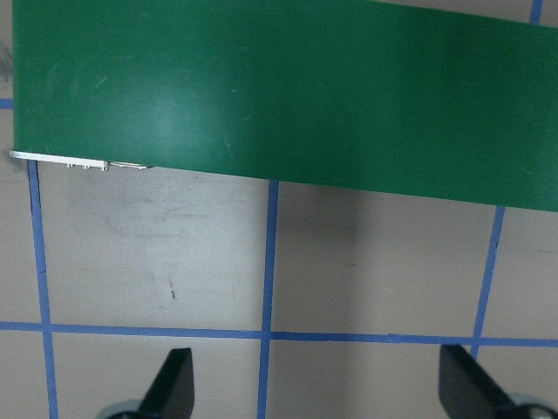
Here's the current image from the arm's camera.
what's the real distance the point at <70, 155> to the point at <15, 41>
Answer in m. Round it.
0.10
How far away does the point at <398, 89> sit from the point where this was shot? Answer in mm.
338
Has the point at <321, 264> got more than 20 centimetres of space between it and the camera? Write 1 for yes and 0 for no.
1
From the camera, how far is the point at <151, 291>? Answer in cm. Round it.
43
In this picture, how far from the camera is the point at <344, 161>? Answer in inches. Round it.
14
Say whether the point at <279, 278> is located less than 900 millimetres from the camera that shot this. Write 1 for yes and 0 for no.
1
